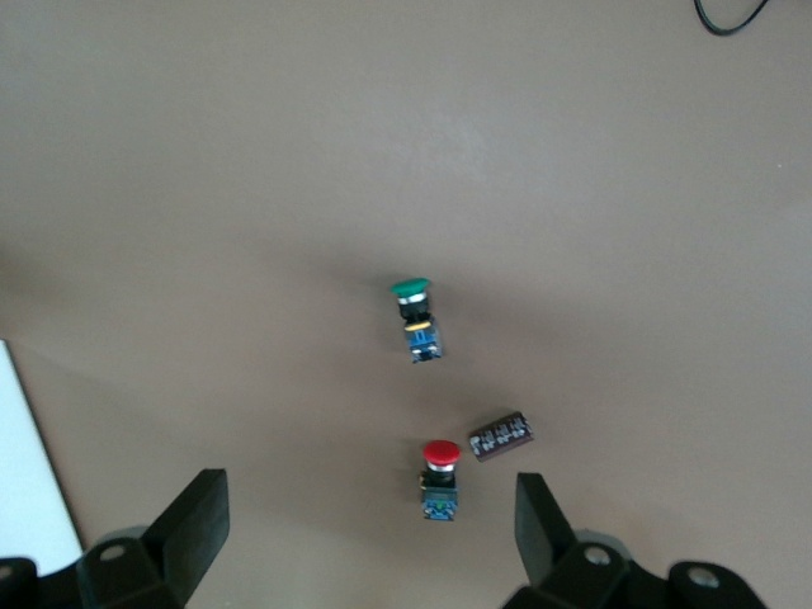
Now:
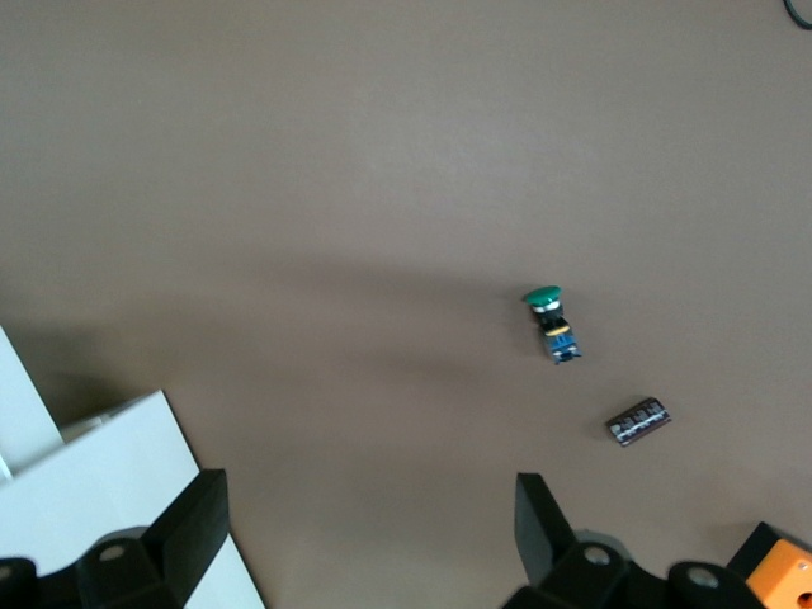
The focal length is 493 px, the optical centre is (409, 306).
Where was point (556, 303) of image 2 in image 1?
[420, 296]
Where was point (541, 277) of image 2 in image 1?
[412, 267]
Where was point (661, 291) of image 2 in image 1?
[538, 298]
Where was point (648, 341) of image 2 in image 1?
[520, 351]
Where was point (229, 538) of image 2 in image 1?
[61, 505]
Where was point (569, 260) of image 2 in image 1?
[443, 253]
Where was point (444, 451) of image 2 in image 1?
[296, 441]
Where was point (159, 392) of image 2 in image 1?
[1, 341]
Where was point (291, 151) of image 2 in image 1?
[159, 96]
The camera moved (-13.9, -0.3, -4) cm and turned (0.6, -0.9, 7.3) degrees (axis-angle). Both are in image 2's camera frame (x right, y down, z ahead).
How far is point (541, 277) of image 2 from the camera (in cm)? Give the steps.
In image 1: (412, 267)
Lens distortion: small
Corrected for the turn = (412, 267) rotated by (-0.6, 0.9, -7.3) degrees = (415, 272)
Shift in x = 415 − 541 = -126 px
Pixels from centre = 415 − 409 = 6 px
Depth = (focal length × move right − pixels from centre × move ahead) / shift = (493 × (-13.9) − 6 × (-4)) / (-126) = (-6852.7 − (-24)) / (-126) = -6828.7 / (-126) = 54.2 cm
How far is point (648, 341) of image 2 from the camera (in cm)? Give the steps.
In image 1: (520, 351)
Lens distortion: small
Corrected for the turn = (520, 351) rotated by (-0.6, 0.9, -7.3) degrees = (533, 341)
Shift in x = 533 − 648 = -115 px
Pixels from centre = 533 − 409 = 124 px
Depth = (focal length × move right − pixels from centre × move ahead) / shift = (493 × (-13.9) − 124 × (-4)) / (-115) = (-6852.7 − (-496)) / (-115) = -6356.7 / (-115) = 55.3 cm
